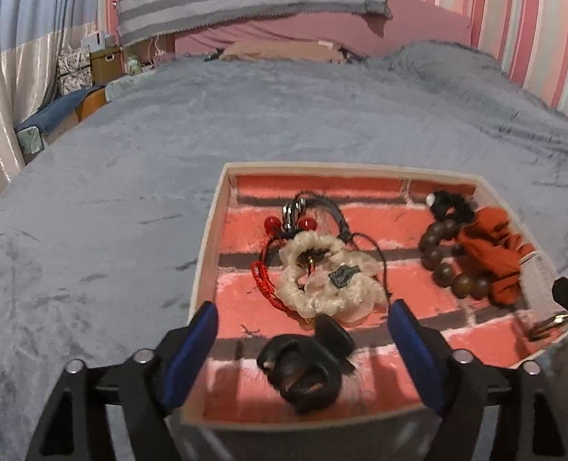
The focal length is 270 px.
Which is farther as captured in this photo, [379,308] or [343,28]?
[343,28]

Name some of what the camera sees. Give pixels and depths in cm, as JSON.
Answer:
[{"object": "beige pillow", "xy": [276, 50], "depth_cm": 120.0}, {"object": "bed", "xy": [137, 189], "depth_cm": 30.4}, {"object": "shallow cream-rimmed tray", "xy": [209, 245], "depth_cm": 19.6}]

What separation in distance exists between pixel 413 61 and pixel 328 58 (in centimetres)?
45.2

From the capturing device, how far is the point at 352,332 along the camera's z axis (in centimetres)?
17.4

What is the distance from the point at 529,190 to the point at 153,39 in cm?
203.0

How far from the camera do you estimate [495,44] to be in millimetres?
968

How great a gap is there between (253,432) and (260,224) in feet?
0.60

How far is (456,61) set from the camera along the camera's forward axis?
3.171 ft

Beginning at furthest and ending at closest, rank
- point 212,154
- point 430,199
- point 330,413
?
1. point 212,154
2. point 430,199
3. point 330,413

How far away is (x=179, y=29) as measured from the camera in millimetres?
1229

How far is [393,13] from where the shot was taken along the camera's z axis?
1160 mm

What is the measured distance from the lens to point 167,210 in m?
0.27

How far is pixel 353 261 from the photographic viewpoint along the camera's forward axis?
0.653 feet

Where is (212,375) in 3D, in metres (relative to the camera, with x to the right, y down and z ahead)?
(-0.047, 0.092, 0.149)

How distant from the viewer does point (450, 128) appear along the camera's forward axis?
529mm

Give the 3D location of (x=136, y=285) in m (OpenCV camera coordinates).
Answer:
(-0.126, 0.046, 0.198)

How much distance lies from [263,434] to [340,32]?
5.889 feet

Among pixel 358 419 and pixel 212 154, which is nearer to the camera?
pixel 358 419
